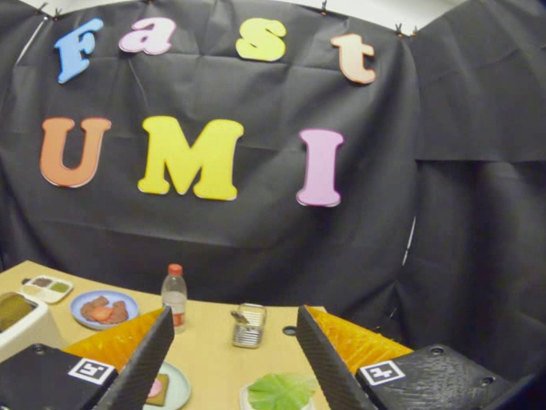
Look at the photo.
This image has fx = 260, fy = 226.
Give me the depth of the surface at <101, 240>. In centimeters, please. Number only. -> 80.5
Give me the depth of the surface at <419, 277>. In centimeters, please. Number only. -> 83.6
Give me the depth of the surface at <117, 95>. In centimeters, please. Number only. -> 74.8
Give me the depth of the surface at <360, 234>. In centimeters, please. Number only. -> 96.1
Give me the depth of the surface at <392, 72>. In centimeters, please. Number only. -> 88.8
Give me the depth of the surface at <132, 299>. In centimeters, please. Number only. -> 63.2
